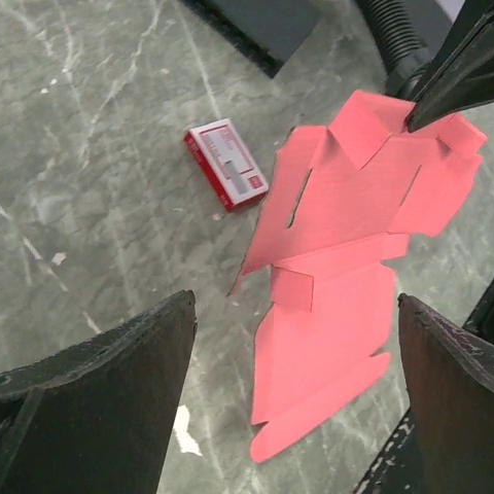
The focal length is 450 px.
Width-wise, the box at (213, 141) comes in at 4.0 centimetres.
